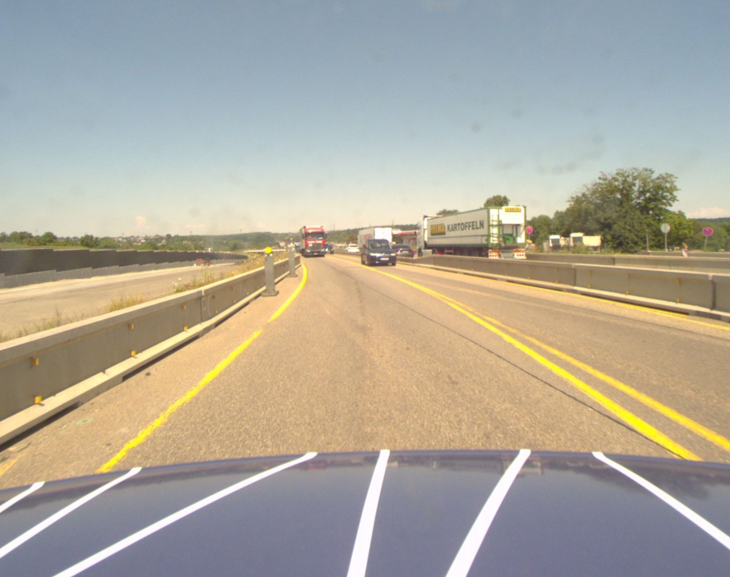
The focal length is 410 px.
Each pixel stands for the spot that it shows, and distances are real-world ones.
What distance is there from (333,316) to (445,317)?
8.30 ft

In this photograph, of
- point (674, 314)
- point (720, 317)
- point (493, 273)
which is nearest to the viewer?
point (720, 317)

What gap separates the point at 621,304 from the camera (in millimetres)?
9026

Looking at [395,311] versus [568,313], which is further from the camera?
[395,311]

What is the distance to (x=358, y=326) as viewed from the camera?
27.2 feet

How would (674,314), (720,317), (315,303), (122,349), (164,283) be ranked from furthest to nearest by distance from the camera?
(164,283) > (315,303) > (674,314) > (720,317) > (122,349)

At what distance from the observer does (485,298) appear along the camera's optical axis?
1100cm

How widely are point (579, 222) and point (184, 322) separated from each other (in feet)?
271

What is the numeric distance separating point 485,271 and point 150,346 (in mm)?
13005

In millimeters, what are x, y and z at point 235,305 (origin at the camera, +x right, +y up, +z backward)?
(-3078, -370, -10233)

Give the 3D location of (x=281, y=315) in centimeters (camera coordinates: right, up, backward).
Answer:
(-194, -59, -1003)

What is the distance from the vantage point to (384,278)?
17836 mm

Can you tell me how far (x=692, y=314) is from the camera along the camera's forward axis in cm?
726

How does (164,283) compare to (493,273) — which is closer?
(493,273)

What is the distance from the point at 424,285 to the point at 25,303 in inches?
1076

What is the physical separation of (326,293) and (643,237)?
72716mm

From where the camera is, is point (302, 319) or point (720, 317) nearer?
point (720, 317)

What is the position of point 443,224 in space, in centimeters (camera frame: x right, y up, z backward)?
(607, 493, -3100)

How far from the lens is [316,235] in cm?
5296

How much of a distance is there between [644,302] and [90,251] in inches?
3084

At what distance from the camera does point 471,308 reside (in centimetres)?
967

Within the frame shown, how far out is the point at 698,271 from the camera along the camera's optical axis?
605 inches

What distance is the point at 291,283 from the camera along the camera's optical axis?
1777cm
